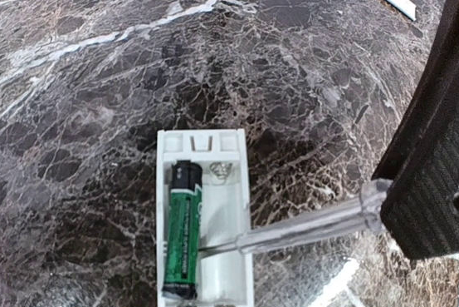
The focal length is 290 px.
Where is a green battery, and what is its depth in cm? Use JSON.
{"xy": [187, 172], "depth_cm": 8.6}
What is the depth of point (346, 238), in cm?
11.2
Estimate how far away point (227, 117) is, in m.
0.120
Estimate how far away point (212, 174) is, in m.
0.094
